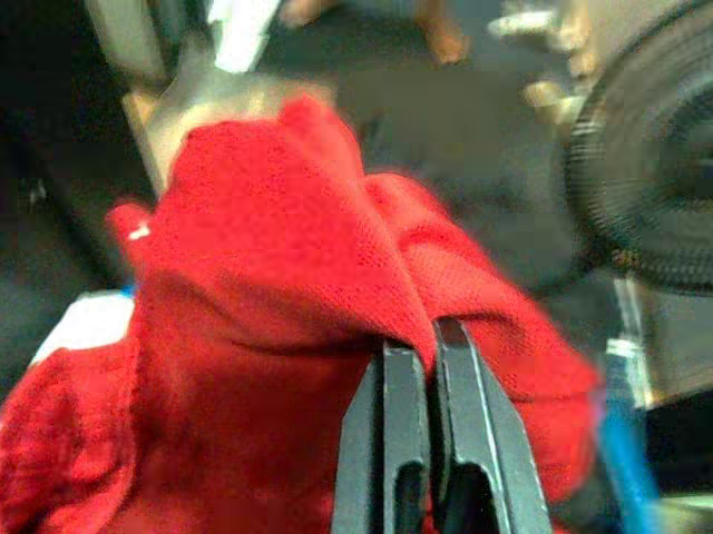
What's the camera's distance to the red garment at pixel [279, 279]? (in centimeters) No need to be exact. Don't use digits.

Ten centimetres

